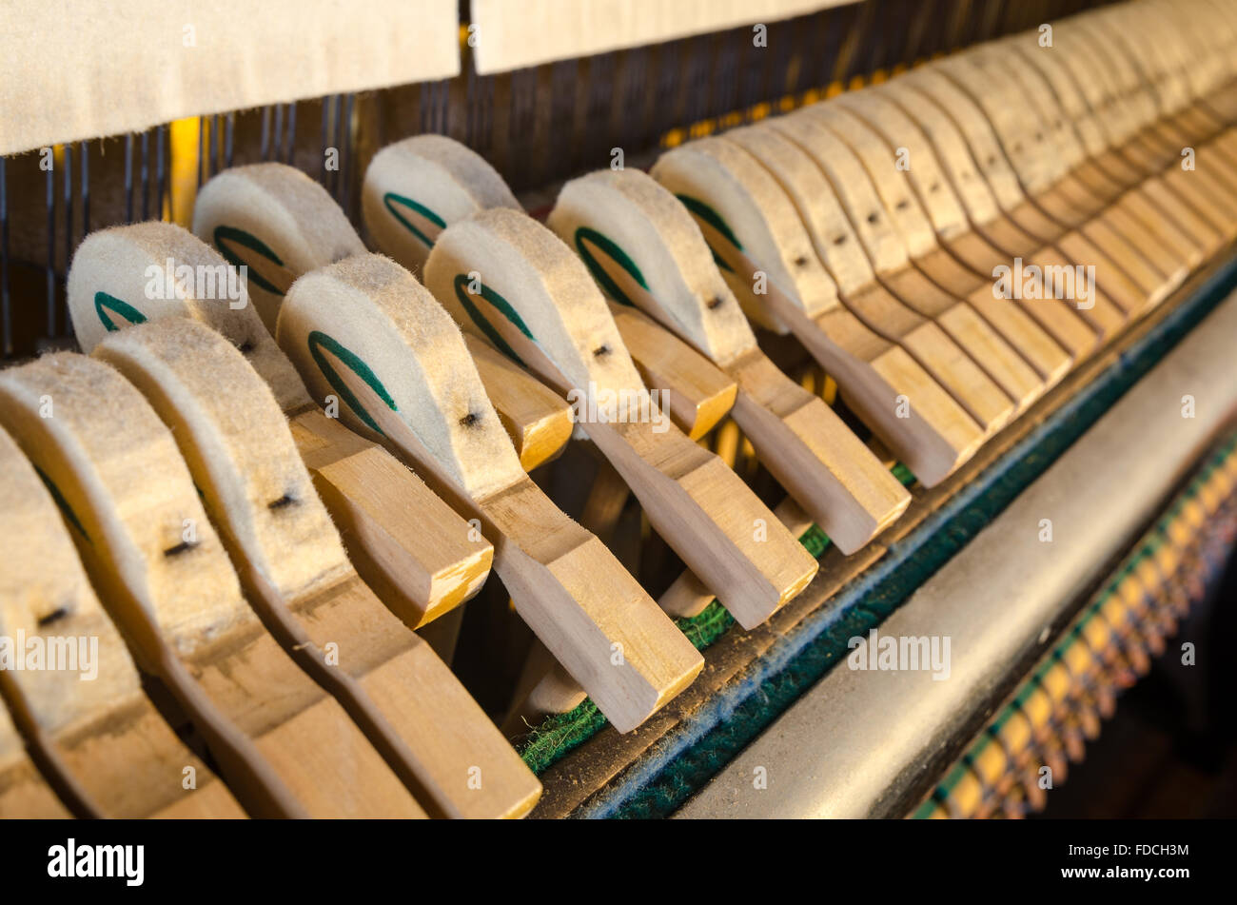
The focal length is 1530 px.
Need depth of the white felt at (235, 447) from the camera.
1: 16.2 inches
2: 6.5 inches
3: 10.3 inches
2
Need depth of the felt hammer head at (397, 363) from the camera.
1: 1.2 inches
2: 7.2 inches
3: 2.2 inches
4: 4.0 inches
2
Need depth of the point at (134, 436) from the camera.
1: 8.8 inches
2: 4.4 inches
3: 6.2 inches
3
